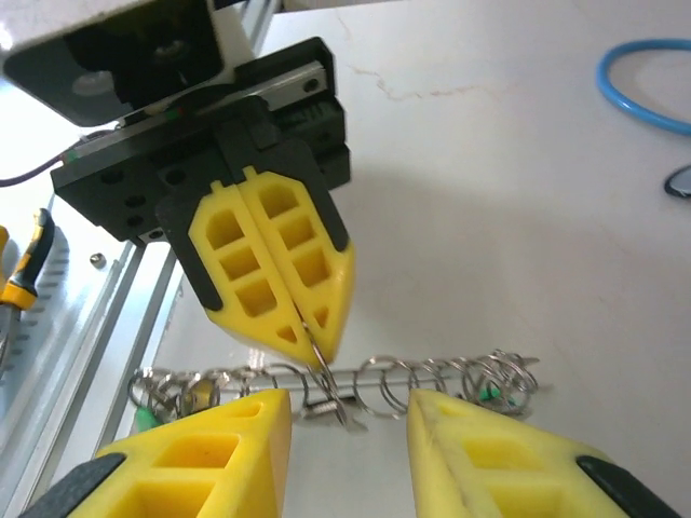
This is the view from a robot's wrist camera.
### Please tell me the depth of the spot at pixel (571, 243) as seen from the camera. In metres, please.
0.282m

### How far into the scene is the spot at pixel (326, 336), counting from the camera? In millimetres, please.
131mm

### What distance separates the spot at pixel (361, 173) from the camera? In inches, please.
13.7in

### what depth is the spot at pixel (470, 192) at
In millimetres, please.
320mm

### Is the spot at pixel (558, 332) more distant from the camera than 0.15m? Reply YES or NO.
YES

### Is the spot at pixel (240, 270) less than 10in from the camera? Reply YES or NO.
YES

